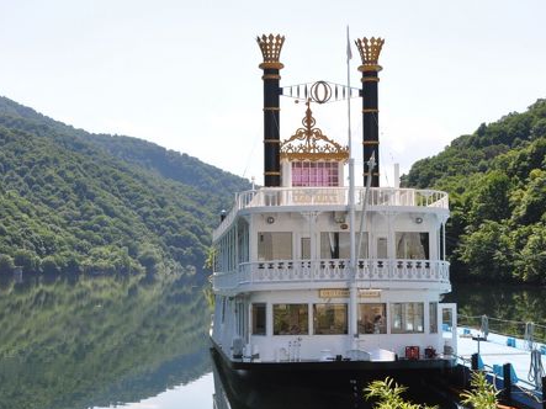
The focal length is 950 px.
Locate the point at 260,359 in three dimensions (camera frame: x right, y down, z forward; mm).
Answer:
(-292, 3673, 22465)

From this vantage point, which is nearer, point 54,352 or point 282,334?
point 282,334

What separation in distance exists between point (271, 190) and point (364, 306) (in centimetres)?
361

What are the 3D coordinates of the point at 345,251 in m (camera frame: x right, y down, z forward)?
(1.82, 1.19, 23.63)

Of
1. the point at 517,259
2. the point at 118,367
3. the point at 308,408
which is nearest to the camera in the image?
the point at 308,408

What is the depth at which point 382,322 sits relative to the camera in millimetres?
22953

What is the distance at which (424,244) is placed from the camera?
2416 centimetres

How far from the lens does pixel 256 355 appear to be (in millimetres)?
22390

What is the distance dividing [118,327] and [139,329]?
2206 mm

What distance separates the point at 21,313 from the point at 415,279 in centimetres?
4927

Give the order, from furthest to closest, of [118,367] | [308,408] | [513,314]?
[513,314] > [118,367] > [308,408]

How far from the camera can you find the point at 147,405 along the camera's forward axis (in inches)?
1057

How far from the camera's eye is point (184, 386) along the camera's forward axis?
31.0 meters

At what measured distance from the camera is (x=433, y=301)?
2337cm

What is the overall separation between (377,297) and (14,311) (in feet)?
169

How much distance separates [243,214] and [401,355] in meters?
5.15

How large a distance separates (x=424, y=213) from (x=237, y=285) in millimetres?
5092

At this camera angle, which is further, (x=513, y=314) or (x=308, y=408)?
(x=513, y=314)

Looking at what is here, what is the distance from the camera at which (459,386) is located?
23.7 meters

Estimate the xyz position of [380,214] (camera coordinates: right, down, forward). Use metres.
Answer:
(2.68, 0.26, 23.56)

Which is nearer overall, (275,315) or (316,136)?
(275,315)

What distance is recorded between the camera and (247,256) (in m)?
24.6

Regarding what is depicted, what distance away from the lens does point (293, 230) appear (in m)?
23.4
